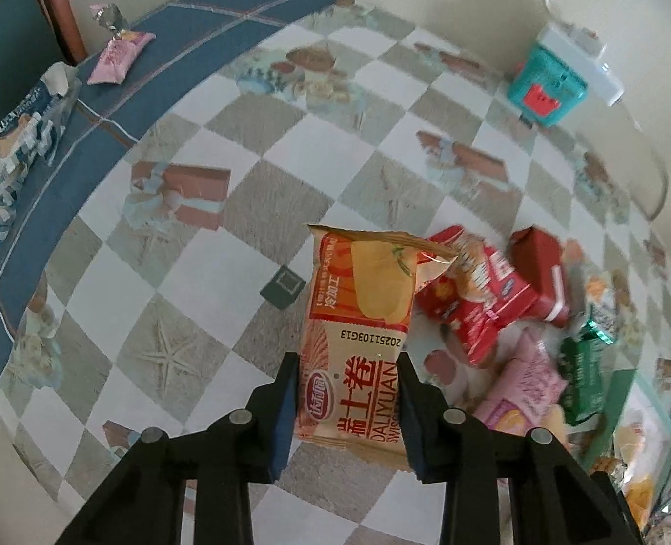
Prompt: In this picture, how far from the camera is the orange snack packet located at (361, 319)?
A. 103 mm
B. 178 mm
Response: A. 103 mm

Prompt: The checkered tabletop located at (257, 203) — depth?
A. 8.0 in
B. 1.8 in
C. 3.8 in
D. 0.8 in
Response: A. 8.0 in

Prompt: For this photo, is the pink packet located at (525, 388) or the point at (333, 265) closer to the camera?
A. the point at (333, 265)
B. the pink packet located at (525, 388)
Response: A. the point at (333, 265)

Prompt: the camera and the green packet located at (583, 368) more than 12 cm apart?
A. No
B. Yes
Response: B. Yes

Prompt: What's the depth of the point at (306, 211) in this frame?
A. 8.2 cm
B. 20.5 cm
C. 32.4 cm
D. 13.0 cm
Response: B. 20.5 cm

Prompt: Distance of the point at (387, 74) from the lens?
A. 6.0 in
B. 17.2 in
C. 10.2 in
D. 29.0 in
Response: C. 10.2 in

